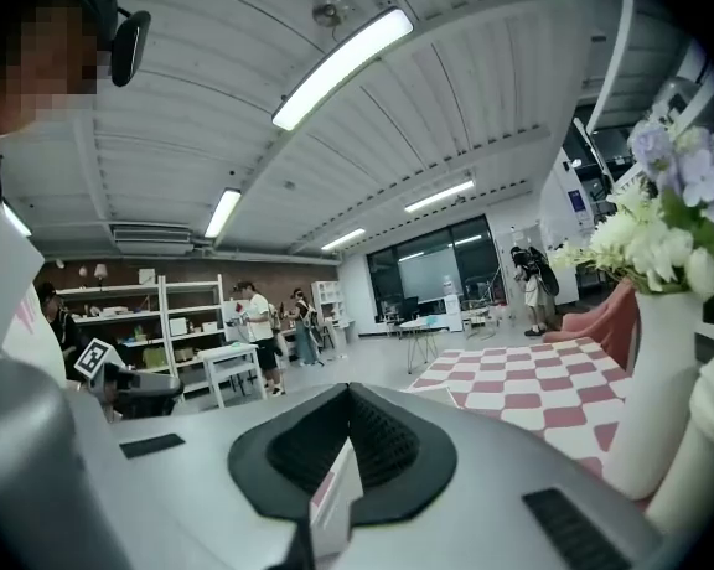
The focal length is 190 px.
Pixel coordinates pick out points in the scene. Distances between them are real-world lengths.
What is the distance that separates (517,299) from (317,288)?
484.6cm

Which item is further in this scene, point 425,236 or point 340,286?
point 340,286

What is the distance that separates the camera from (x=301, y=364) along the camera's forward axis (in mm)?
3624

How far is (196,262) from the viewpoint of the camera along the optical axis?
122.86 inches

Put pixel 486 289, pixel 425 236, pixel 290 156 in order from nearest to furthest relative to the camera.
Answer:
pixel 290 156 → pixel 486 289 → pixel 425 236

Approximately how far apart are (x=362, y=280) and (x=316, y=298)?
1421 mm

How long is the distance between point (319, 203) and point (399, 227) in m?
2.580

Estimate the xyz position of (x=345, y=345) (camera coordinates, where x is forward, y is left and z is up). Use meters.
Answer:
(4.977, 0.318, -1.653)

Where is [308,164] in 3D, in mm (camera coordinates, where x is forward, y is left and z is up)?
(2192, 631, 1599)

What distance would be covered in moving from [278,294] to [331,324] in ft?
5.265

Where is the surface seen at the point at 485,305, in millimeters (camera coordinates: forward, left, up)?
(3858, -2966, -450)

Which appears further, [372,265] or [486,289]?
[372,265]

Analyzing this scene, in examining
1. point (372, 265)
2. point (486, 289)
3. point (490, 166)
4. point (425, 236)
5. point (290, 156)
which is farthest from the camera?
point (372, 265)

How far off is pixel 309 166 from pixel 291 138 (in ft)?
2.583

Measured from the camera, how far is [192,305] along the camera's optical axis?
9.443ft

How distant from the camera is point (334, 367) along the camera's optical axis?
3.220 metres

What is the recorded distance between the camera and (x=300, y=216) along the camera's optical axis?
11.563 feet

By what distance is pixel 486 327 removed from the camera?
11.675 ft

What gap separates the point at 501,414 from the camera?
292mm

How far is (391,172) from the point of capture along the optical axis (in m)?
2.684

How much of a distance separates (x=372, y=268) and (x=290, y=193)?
337.1 centimetres

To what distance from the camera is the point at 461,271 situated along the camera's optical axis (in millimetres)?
4243
